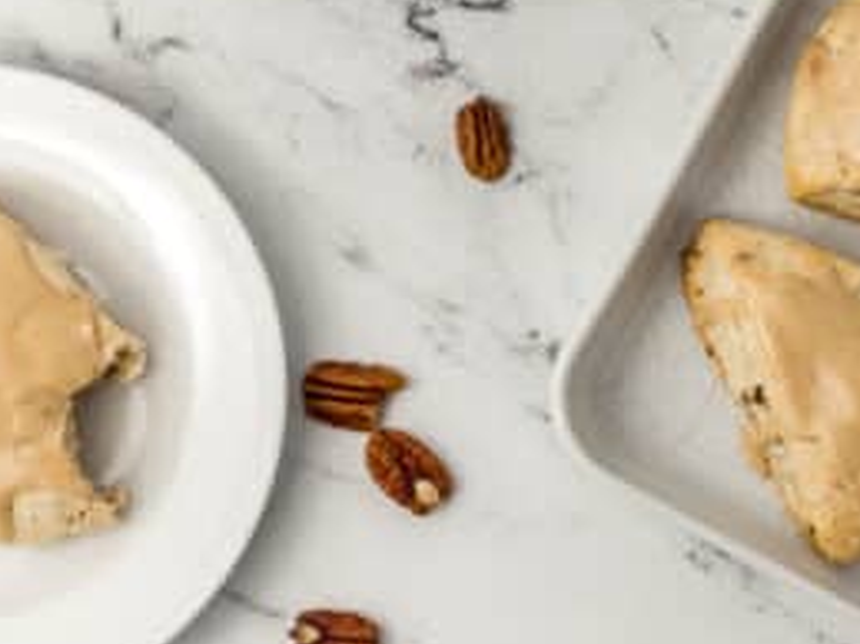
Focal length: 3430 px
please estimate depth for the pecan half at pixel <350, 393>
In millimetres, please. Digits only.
1043
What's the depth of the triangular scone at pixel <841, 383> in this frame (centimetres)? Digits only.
99.7
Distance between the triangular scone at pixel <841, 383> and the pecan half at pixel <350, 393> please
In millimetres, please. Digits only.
152
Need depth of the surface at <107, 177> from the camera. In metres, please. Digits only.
1.027
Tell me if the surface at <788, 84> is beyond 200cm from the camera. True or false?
False.
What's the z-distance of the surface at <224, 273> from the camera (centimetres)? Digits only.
102.4
